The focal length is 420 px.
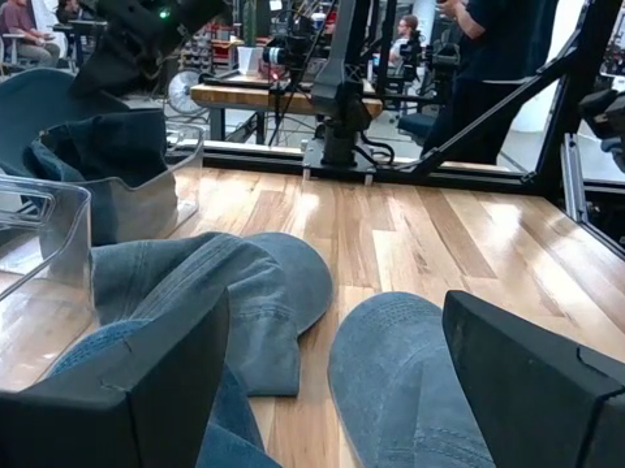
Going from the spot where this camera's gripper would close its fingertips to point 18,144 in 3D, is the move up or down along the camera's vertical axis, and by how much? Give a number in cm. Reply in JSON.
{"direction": "up", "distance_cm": 10.7}

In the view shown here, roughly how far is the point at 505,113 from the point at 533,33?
1.82 meters

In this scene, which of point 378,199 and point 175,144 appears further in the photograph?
point 378,199

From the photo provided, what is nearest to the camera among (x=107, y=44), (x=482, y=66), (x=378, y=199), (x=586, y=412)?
(x=586, y=412)

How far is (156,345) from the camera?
0.07 metres

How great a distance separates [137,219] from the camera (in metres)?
0.45

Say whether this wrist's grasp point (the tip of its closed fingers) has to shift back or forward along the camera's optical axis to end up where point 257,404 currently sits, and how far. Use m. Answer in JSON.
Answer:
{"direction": "forward", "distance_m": 0.185}

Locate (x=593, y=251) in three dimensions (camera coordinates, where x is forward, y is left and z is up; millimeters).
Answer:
(568, -378, -24)

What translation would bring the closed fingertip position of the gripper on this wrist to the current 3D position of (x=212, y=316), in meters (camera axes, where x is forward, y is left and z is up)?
(-0.019, 0.030, 0.002)

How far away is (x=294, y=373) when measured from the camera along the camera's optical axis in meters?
0.31

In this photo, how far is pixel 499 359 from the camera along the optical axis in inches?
3.24

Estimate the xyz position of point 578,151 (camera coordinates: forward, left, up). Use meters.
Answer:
(0.722, -0.456, 0.141)

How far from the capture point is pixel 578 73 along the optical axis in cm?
68.2

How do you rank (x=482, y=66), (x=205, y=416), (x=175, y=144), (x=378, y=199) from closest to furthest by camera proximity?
(x=205, y=416) < (x=175, y=144) < (x=378, y=199) < (x=482, y=66)

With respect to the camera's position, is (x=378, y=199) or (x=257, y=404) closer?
(x=257, y=404)

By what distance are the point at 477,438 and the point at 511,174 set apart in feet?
2.37

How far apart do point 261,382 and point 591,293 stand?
38.7cm

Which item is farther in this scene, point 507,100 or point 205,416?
point 507,100

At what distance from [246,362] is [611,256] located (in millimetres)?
515

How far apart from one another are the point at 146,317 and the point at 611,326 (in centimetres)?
43.2

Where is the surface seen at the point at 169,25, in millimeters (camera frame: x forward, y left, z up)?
(441, 150, 220)

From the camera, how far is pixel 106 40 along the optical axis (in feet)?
1.40

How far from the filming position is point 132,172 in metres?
0.48

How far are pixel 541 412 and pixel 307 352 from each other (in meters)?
0.29

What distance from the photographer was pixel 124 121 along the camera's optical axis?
0.47 metres

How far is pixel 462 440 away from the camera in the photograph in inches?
7.49

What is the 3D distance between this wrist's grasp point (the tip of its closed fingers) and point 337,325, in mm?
281
